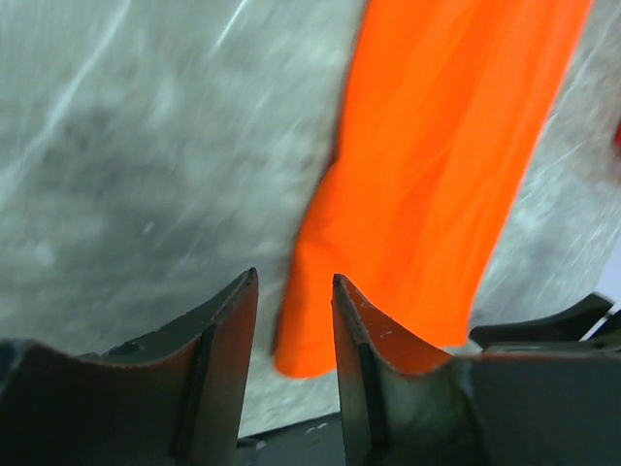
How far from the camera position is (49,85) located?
0.369 feet

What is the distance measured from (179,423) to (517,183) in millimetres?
320

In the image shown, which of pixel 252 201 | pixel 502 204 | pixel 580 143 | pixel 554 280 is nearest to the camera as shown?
pixel 252 201

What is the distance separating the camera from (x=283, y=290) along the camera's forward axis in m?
0.198

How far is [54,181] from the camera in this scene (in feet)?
0.397

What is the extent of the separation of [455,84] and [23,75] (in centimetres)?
21.0

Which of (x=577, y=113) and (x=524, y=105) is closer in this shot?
(x=524, y=105)

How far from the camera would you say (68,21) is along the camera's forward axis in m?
0.110

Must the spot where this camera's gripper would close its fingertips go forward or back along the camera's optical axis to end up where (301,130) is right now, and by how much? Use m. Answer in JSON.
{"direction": "forward", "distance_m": 0.023}

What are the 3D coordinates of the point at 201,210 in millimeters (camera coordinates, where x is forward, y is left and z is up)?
(156, 44, 10)

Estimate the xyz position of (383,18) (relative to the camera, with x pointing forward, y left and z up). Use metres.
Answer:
(0.176, -0.035, 0.101)

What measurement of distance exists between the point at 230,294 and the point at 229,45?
0.303 ft

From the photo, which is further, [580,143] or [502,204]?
[580,143]

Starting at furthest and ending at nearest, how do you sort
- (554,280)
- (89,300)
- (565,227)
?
(554,280) > (565,227) > (89,300)

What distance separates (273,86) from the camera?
15.7 cm

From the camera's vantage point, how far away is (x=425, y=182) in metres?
0.236

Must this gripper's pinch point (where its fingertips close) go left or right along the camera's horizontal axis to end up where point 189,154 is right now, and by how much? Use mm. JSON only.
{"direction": "left", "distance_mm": 40}

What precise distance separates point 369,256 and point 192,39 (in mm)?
143

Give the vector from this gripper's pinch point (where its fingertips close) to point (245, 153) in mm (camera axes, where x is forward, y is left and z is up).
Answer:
(10, 21, 52)

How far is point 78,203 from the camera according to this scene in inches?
5.01

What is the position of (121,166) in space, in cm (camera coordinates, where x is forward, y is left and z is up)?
(13.2, 6.5, 2.4)

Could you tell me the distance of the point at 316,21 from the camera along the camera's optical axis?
159 millimetres

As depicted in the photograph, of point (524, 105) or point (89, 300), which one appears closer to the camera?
point (89, 300)

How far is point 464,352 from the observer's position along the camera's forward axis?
0.360 m

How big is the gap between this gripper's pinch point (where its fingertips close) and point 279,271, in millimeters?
44

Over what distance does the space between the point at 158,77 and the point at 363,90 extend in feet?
0.315

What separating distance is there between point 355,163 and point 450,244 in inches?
4.95
